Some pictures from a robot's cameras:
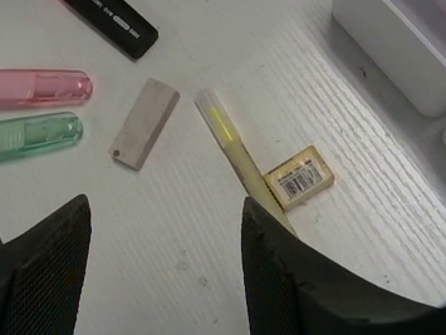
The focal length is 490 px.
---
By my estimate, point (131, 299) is 0.29 m from the camera.
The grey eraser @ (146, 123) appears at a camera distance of 0.30 m.
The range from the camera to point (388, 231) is 0.27 m.
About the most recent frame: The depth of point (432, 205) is 0.27 m.
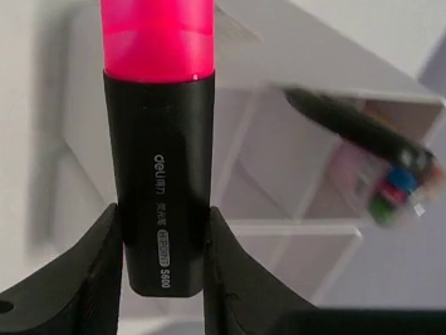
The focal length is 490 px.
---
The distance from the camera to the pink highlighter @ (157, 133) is 0.12 m.
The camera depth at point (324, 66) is 0.25 m.
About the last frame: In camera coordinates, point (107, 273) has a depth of 0.10 m.
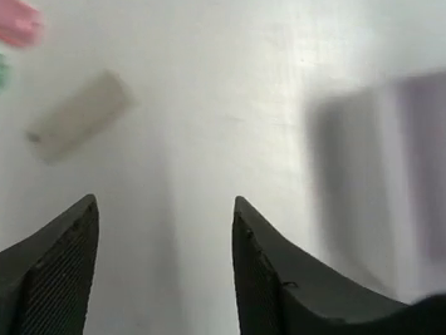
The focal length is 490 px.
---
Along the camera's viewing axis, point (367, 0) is 0.25 m out.
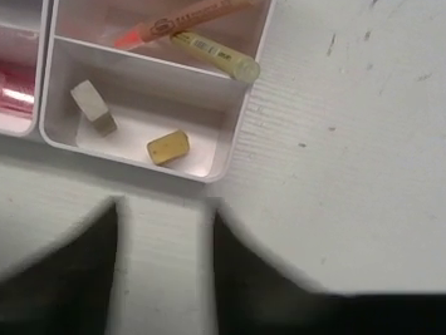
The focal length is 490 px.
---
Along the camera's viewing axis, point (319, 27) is 0.32 m out.
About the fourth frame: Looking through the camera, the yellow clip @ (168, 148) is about 0.27 m away.
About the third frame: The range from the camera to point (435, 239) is 0.26 m.
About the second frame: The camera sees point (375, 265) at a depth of 0.73 m.
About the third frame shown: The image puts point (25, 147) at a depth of 0.25 m.
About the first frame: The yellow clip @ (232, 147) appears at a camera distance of 0.29 m.
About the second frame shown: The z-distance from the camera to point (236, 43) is 0.24 m.
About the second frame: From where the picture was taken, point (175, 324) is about 0.68 m away.
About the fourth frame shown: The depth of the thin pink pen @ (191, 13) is 0.25 m.
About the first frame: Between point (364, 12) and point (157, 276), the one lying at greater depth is point (157, 276).
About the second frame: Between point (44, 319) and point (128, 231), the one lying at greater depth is point (128, 231).
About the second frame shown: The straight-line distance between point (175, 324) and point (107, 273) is 0.61 m.
